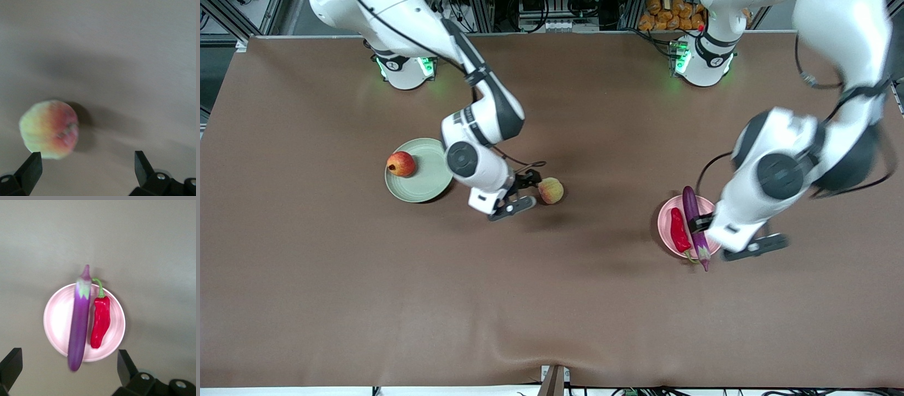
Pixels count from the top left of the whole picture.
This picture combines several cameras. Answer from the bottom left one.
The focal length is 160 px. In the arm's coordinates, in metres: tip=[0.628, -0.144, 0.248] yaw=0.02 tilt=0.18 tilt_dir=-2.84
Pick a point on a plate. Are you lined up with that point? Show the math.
Plate: at (58, 321)
Going straight down, the gripper lands at: (93, 309)
Gap right in the image ≈ -0.089 m
Gap up in the image ≈ -0.034 m
Image right, in the arm's axes = (cos(yaw), sin(yaw)) = (cos(0.02), sin(0.02)) = (1.000, 0.020)
Image up, in the arm's axes = (-sin(yaw), cos(yaw)) = (-0.020, 1.000)
Move = gap right × image right + gap up × image up = -0.089 × (1.000, 0.020) + (-0.034) × (-0.020, 1.000) = (-0.088, -0.036) m
Goal = tip + move = (0.628, -0.144) + (-0.088, -0.036) = (0.540, -0.180) m
Length of the move = √((-0.088)² + (-0.036)²) = 0.095 m
Lined up (within 0.02 m)? 0.095 ≥ 0.02, so no
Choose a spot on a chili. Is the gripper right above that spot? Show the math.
Chili: at (100, 321)
Going straight down, the gripper lands at: (93, 309)
Gap right in the image ≈ 0.021 m
Gap up in the image ≈ -0.020 m
Image right, in the arm's axes = (cos(yaw), sin(yaw)) = (cos(0.02), sin(0.02)) = (1.000, 0.020)
Image up, in the arm's axes = (-sin(yaw), cos(yaw)) = (-0.020, 1.000)
Move = gap right × image right + gap up × image up = 0.021 × (1.000, 0.020) + (-0.020) × (-0.020, 1.000) = (0.021, -0.020) m
Goal = tip + move = (0.628, -0.144) + (0.021, -0.020) = (0.649, -0.164) m
Length of the move = √(0.021² + (-0.020)²) = 0.029 m
Lined up (within 0.02 m)? 0.029 ≥ 0.02, so no
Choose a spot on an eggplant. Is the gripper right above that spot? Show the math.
Eggplant: at (81, 325)
Going straight down, the gripper lands at: (93, 309)
Gap right in the image ≈ -0.022 m
Gap up in the image ≈ -0.028 m
Image right, in the arm's axes = (cos(yaw), sin(yaw)) = (cos(0.02), sin(0.02)) = (1.000, 0.020)
Image up, in the arm's axes = (-sin(yaw), cos(yaw)) = (-0.020, 1.000)
Move = gap right × image right + gap up × image up = -0.022 × (1.000, 0.020) + (-0.028) × (-0.020, 1.000) = (-0.021, -0.028) m
Goal = tip + move = (0.628, -0.144) + (-0.021, -0.028) = (0.607, -0.172) m
Length of the move = √((-0.021)² + (-0.028)²) = 0.035 m
Lined up (within 0.02 m)? 0.035 ≥ 0.02, so no
